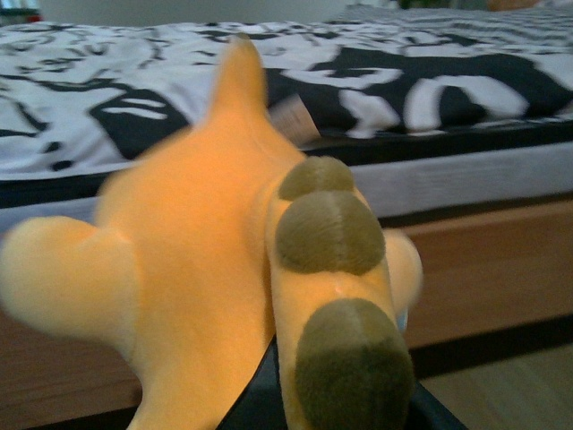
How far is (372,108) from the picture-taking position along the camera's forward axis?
0.299 meters

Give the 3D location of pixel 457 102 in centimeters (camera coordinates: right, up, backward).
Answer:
(15.5, 10.5, -31.9)

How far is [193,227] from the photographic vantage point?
0.389 feet

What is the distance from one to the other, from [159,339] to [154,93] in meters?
0.268

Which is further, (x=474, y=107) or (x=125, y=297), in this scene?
(x=474, y=107)

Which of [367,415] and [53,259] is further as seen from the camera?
[53,259]

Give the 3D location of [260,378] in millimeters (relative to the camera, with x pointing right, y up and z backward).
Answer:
(-5, -30, -66)

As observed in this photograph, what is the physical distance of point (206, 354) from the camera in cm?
10.3

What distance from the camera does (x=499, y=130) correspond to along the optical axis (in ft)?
1.023

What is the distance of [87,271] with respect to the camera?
0.117 meters

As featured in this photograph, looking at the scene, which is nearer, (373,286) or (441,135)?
(373,286)

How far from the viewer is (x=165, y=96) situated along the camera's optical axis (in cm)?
31.4

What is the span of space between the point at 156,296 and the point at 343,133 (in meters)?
0.226

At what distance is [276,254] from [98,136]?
9.13 inches

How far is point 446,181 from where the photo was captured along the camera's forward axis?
0.306 meters

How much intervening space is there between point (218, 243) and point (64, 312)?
0.179 ft

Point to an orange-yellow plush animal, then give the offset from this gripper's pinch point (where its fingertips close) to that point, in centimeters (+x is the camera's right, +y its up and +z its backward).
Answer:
(207, 260), offset (-3.3, 0.9, -1.3)

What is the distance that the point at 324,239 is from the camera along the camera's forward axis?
0.224ft
